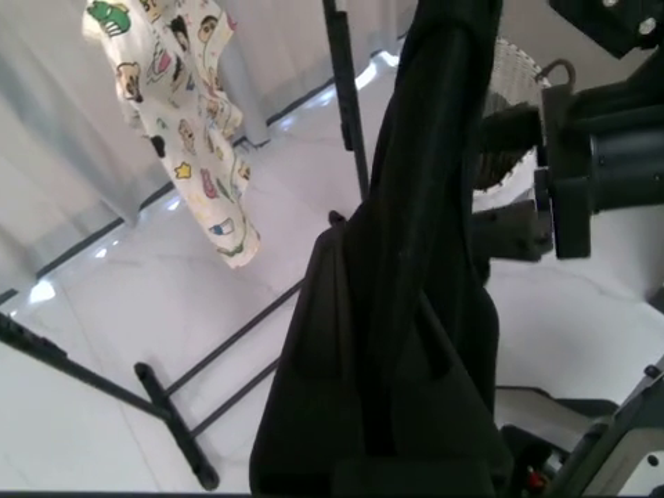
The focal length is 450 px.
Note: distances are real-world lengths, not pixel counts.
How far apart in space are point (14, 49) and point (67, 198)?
0.475 meters

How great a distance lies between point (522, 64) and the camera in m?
1.068

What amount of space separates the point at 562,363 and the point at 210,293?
0.974m

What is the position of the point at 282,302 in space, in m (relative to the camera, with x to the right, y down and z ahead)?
(-0.142, 0.156, 1.301)

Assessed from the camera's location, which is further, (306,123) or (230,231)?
(306,123)

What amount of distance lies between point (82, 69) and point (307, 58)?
795mm

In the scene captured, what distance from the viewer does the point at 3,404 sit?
1.238 metres

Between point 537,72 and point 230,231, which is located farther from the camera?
point 537,72

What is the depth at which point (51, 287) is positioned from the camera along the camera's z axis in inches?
57.40

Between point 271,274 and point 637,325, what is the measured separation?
3.194ft

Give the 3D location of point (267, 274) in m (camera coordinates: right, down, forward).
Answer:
(-0.197, 0.080, 1.373)

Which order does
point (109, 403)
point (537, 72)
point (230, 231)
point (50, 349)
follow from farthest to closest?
point (109, 403) > point (537, 72) > point (50, 349) > point (230, 231)

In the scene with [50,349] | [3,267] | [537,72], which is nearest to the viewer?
[50,349]

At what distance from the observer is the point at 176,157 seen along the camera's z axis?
54.1 cm

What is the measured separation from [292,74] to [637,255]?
1.270 meters

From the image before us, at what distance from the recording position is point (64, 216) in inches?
57.08

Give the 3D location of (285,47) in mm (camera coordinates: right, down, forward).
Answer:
(-166, -723, 1609)

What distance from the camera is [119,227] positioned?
1542 mm

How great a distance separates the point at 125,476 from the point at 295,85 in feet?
4.612

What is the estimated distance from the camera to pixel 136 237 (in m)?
1.526

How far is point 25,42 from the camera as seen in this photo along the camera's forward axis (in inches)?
43.36

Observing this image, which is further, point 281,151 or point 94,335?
point 281,151

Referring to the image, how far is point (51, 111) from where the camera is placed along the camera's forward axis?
1.232 meters
